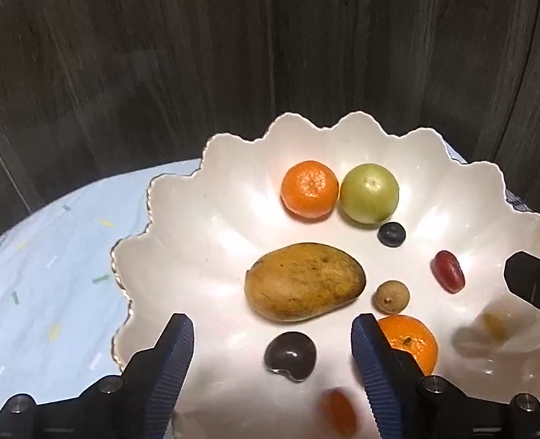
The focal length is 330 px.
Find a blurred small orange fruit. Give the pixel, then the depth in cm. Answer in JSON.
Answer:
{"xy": [339, 412], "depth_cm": 16.7}

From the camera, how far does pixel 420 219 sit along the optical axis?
0.853 ft

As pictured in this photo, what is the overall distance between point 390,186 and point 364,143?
5.2cm

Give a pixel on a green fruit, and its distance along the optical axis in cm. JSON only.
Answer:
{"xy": [370, 193], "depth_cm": 24.1}

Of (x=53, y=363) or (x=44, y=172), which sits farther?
(x=44, y=172)

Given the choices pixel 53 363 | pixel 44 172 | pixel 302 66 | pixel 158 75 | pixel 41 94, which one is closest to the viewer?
pixel 53 363

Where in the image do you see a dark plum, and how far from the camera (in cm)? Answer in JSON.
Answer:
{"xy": [291, 356], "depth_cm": 17.5}

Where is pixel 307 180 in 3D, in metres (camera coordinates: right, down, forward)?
(0.029, -0.029, 0.252)

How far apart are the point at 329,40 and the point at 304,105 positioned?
0.136m

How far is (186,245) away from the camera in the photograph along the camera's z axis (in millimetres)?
228

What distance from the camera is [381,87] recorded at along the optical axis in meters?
0.421

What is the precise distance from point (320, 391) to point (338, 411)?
17 millimetres

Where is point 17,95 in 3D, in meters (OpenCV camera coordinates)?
(-0.277, -0.139, 0.269)

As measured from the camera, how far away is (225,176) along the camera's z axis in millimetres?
258

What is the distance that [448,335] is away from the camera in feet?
0.640

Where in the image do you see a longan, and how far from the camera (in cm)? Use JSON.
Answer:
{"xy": [391, 298], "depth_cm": 19.9}

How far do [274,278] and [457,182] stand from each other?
173 millimetres

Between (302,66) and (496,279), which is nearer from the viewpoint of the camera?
(496,279)

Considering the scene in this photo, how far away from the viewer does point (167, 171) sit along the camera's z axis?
13.51 inches

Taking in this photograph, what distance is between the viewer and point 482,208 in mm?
227

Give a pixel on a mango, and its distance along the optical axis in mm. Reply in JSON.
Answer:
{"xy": [304, 281], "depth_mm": 194}

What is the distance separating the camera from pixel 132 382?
72 mm

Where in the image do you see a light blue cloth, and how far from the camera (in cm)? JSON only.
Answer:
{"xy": [32, 300], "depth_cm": 22.7}
